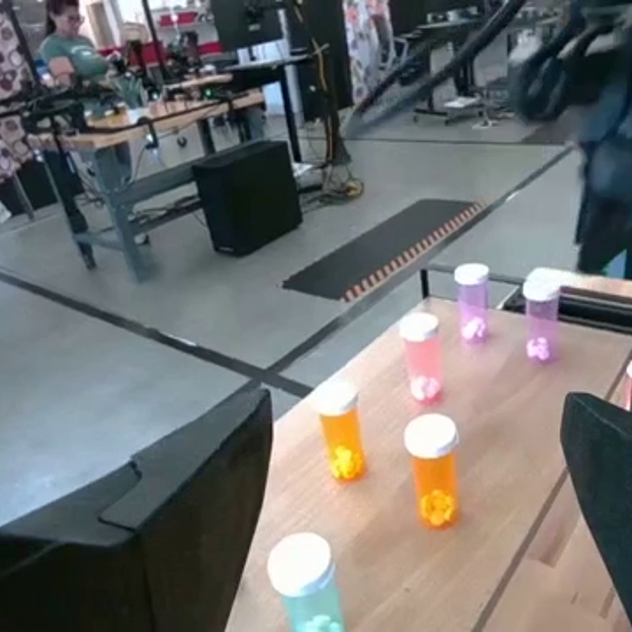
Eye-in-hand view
[request] Along the horizontal axis of the image, is the white cap at (301,567) left or right of the pink bottle at (418,323)?
[reply] Left.
[request] Please indicate whether the robot's gripper is to the left or right of the orange bottle at (430,430) in the image.
[reply] Left.
[request] As seen in the frame, should the pink bottle at (418,323) be carried up or down to reach the orange bottle at (430,430)?
[reply] Down.
[request] Quick check: if the gripper pushes 4.9 inches straight ahead, do the fingertips go beyond the pink bottle at (418,323)?
[reply] No.
[request] As seen in the frame, should the pink bottle at (418,323) be carried up or down to reach the white cap at (301,567)?
[reply] Down.
